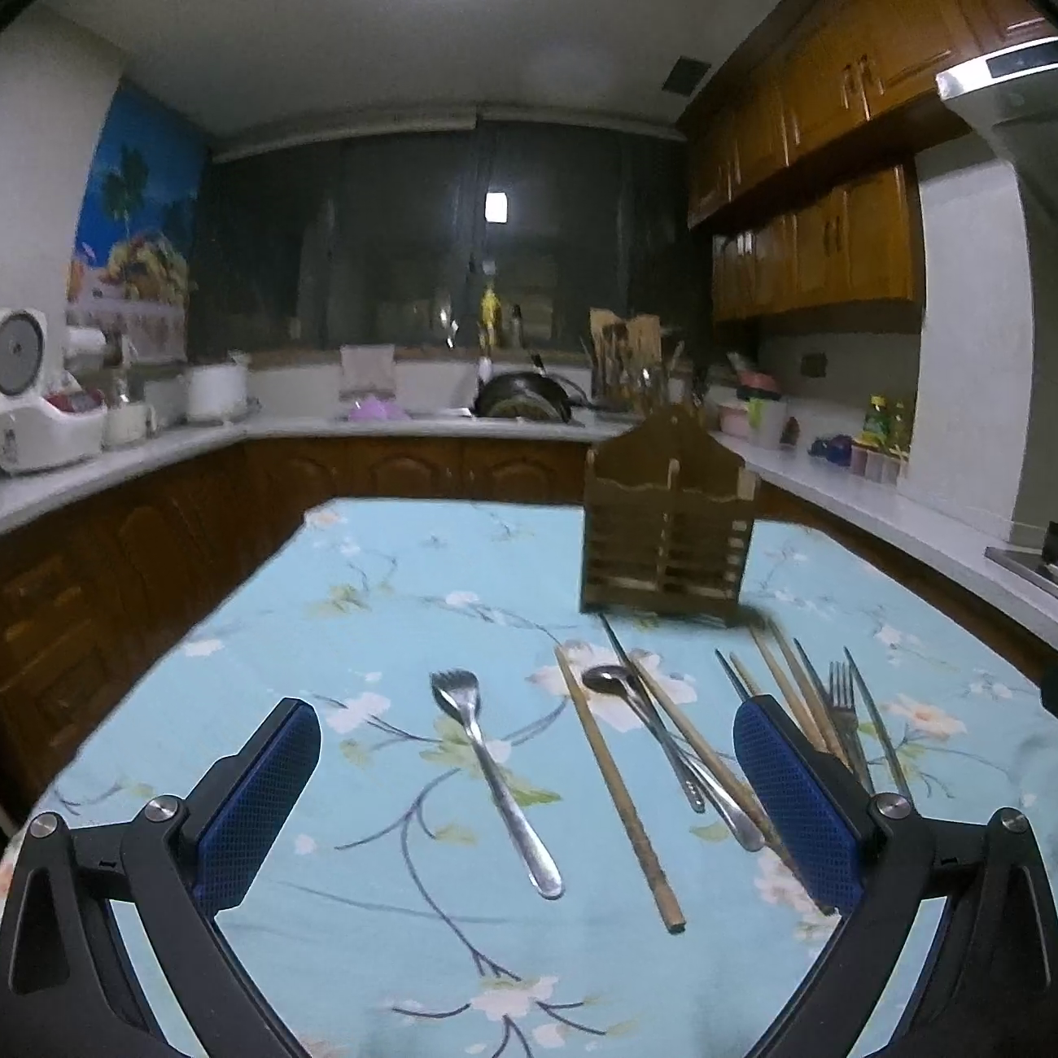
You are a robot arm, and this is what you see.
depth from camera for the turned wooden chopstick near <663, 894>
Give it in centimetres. 18.8 cm.
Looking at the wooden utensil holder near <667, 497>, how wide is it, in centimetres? 14.6 cm.
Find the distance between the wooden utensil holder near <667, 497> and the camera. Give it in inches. 15.9 in.
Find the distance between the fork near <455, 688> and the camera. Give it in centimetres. 33.3 cm.
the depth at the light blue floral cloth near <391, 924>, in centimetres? 16.8 cm.
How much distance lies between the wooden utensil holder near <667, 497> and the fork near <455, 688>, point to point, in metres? 0.225 m.
